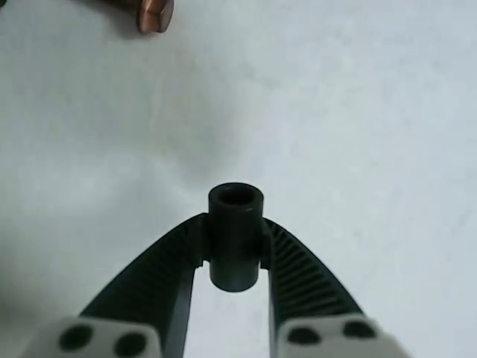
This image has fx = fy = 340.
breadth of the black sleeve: 2 centimeters
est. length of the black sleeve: 4 centimeters
